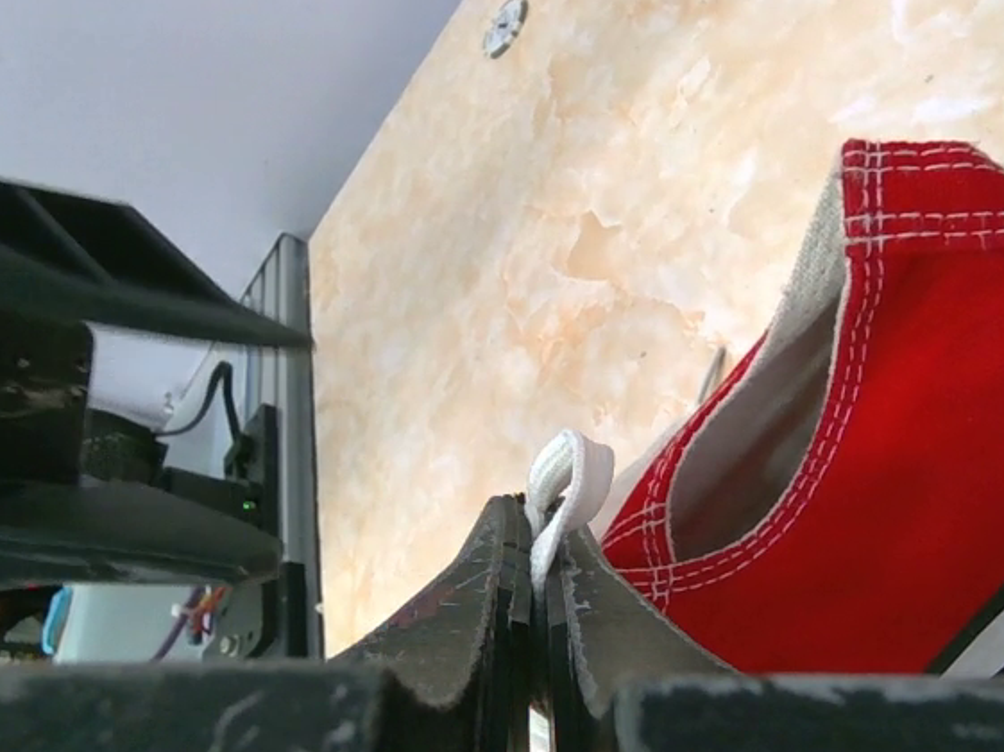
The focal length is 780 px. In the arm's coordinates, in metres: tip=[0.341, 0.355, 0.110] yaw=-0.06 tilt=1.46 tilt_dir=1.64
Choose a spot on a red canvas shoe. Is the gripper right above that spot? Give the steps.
Red canvas shoe: pixel (945, 471)
Spot straight below the gripper: (804, 608)
Error right in the picture: about 0.064 m
Error up in the picture: about -0.004 m
Picture right, in the arm's axes = (cos(yaw), sin(yaw)) = (cos(-0.06), sin(-0.06)) = (0.998, -0.060)
Picture up, in the arm's axes = (-sin(yaw), cos(yaw)) = (0.060, 0.998)
Move = error right * picture right + error up * picture up = 0.064 * (0.998, -0.060) + (-0.004) * (0.060, 0.998) = (0.064, -0.008) m
Goal = tip + move = (0.341, 0.355) + (0.064, -0.008) = (0.405, 0.347) m
Length of the move = sqrt(0.064^2 + (-0.008)^2) = 0.064 m
Lined up (within 0.02 m)? 0.064 >= 0.02, so no
